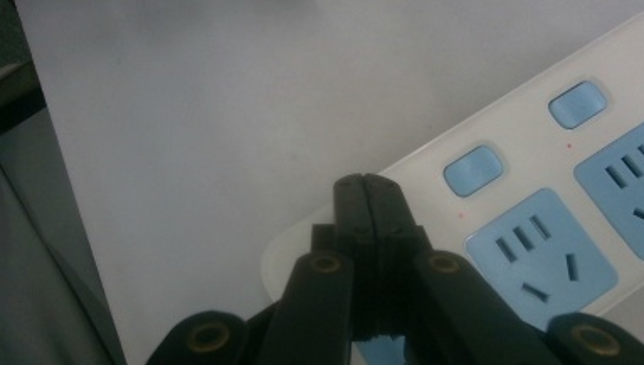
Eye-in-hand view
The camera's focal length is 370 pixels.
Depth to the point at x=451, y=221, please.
11.1 centimeters

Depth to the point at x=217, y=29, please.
16.2 centimeters

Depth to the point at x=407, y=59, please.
15.5 centimeters

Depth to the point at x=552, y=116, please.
11.7 centimeters

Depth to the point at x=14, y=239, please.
16.5 centimeters

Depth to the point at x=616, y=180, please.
11.1 centimeters

